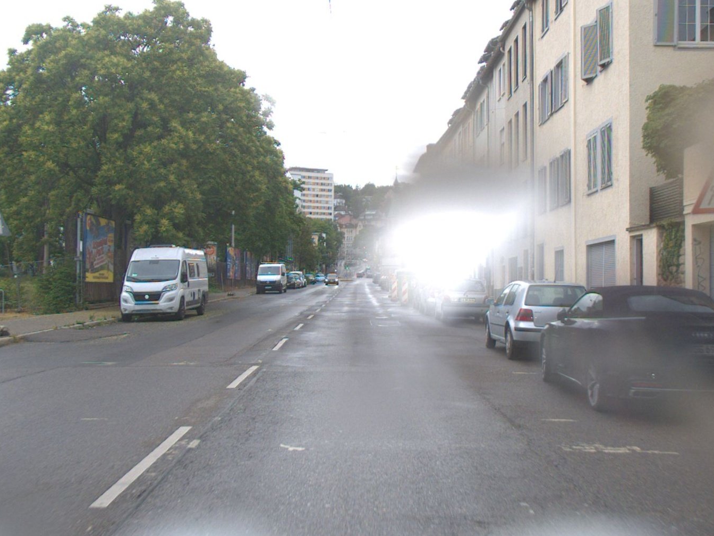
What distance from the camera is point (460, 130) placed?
216 ft

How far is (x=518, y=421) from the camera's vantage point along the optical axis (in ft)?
29.4

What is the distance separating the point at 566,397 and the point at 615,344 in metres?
1.64

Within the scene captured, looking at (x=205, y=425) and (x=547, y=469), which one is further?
(x=205, y=425)

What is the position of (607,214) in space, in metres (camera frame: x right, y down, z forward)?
(7.65, -1.55, 26.05)

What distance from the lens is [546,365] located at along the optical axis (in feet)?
42.2

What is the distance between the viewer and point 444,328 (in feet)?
77.4

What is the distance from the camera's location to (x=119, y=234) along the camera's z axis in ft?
125

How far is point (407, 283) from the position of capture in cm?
4360

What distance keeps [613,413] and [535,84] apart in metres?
28.6

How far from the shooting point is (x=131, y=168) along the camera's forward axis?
33606mm

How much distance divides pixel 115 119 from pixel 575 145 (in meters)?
17.3

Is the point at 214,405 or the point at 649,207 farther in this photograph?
the point at 649,207

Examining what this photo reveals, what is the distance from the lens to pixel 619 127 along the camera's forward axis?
24.8 m

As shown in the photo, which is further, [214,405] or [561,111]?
[561,111]

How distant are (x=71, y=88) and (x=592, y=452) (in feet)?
101

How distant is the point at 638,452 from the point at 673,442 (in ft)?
2.62

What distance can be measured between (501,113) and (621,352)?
37.4m

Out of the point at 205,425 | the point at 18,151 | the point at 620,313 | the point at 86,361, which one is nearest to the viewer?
the point at 205,425

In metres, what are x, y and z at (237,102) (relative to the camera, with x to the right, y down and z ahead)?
(-4.90, -6.44, 35.19)

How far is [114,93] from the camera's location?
34.1 metres

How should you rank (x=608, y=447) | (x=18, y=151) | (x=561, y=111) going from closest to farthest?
(x=608, y=447)
(x=561, y=111)
(x=18, y=151)

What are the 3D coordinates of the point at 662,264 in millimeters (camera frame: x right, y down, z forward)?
(7720, -77, 21540)
